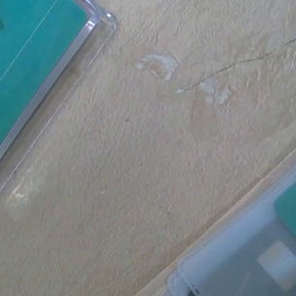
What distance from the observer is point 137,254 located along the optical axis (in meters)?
0.12

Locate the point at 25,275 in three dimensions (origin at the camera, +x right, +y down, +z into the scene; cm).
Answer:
(-4.4, 4.6, 13.3)

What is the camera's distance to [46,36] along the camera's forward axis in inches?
5.33

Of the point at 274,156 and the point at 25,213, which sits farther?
the point at 25,213

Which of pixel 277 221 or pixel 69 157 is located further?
pixel 69 157

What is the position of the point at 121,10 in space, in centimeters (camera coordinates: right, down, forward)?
(-1.0, -5.2, 14.6)

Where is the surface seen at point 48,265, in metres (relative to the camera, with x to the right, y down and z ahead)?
(-0.035, 0.042, 0.131)

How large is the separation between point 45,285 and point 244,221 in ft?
0.24

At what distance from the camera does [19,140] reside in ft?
0.48

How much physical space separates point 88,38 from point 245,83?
0.06 meters

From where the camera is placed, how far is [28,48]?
5.28 inches

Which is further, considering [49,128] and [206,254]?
[49,128]

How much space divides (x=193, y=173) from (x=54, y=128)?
57mm

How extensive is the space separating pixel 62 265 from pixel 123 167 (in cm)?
4.0

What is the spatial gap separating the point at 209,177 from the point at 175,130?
20 millimetres

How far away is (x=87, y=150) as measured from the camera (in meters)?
0.14

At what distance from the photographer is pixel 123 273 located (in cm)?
12.2

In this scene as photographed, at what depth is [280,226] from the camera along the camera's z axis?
10.5cm

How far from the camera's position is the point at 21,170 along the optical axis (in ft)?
0.47

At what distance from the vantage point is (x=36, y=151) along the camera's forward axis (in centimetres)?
14.4

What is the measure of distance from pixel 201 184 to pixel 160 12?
0.213ft
